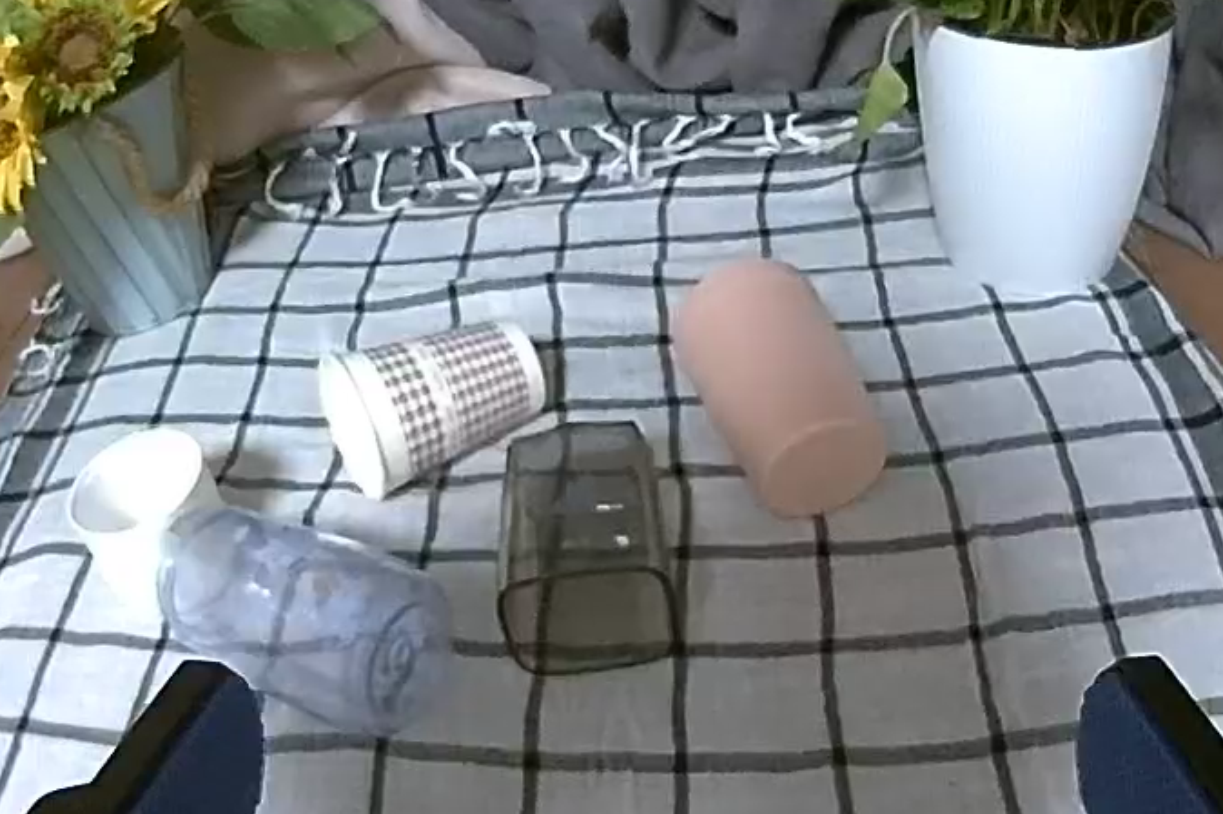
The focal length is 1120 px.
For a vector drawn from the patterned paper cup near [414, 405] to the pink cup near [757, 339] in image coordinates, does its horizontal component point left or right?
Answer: right
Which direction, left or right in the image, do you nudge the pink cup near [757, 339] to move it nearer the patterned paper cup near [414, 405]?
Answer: left
